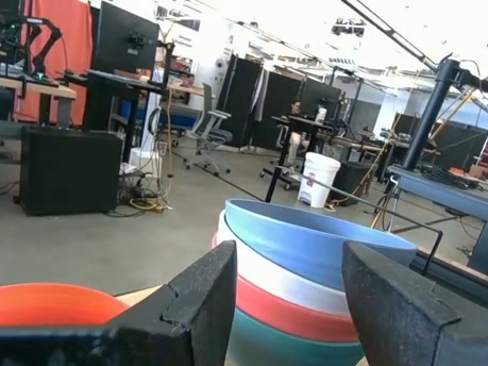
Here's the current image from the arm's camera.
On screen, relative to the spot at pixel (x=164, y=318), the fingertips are higher.
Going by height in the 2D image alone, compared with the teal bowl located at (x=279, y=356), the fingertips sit higher.
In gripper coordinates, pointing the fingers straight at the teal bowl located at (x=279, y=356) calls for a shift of 0.3 centimetres right and 11.9 centimetres down.
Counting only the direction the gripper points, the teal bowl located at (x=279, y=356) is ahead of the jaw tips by 7.7 centimetres.
